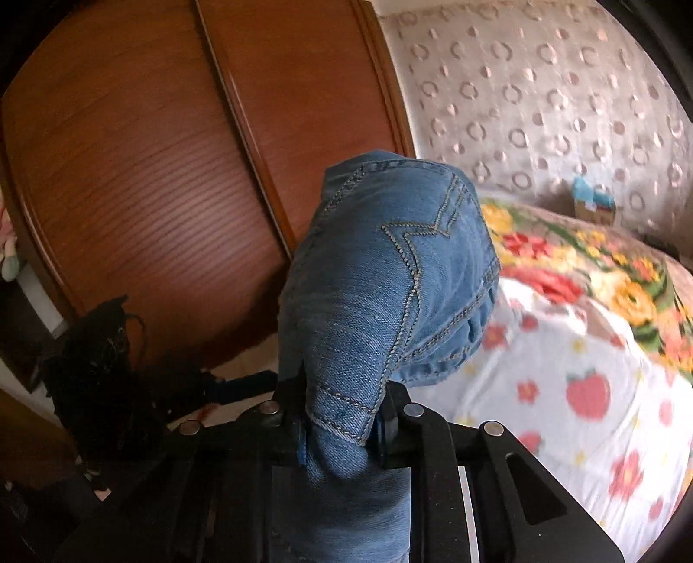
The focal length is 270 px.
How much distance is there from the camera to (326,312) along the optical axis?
0.088 m

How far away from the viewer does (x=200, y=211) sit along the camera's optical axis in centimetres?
68.1

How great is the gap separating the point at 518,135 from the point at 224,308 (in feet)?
6.528

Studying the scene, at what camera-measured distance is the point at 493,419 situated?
24.3 centimetres

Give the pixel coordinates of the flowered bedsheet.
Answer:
[585, 390]

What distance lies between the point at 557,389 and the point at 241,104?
0.936m

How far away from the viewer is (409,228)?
9.6 centimetres

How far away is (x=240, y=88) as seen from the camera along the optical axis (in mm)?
585

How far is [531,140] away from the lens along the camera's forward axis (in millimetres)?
1232

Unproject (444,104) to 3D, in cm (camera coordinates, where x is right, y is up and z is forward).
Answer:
(78.1, 135.4, 153.2)

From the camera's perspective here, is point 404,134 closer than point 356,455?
No

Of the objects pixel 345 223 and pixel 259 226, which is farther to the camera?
pixel 259 226

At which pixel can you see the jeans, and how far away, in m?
(390, 282), 0.086 m

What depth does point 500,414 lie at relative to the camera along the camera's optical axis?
244 mm

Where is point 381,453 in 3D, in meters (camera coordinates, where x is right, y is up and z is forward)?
(0.012, -0.048, 0.065)

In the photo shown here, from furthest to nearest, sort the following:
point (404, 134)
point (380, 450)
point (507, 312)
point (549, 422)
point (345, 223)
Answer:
1. point (404, 134)
2. point (507, 312)
3. point (549, 422)
4. point (345, 223)
5. point (380, 450)

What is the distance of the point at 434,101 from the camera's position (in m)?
1.564

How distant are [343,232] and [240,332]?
865mm

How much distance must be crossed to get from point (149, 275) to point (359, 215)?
2.472 feet
